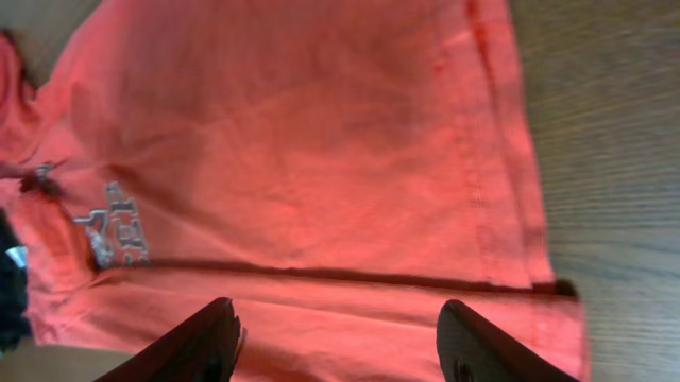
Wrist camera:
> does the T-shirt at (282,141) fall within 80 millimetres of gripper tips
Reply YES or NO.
NO
